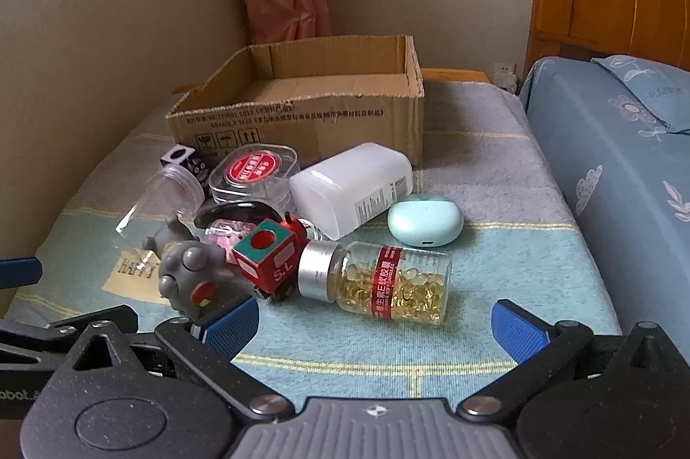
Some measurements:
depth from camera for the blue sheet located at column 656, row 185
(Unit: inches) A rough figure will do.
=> 20 inches
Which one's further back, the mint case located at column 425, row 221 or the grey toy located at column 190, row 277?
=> the mint case
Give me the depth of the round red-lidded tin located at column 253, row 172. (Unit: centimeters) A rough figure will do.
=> 30 centimeters
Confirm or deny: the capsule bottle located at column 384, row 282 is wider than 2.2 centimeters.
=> yes
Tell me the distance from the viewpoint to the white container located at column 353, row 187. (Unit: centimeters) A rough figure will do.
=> 27 centimeters
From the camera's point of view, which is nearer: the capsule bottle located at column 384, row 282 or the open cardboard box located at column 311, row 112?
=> the capsule bottle
